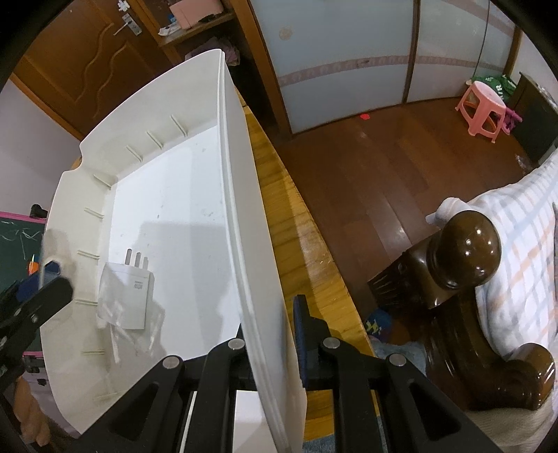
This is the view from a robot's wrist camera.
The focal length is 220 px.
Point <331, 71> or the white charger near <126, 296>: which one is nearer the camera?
The white charger near <126, 296>
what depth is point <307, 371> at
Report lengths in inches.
Approx. 2.7 inches
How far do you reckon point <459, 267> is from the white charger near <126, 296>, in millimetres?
Approx. 381 millimetres
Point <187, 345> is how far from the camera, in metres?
Approx. 0.147 metres
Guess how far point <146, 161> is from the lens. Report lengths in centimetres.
Approx. 22.2 centimetres
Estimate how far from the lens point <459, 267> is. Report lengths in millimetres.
Approx. 222 millimetres
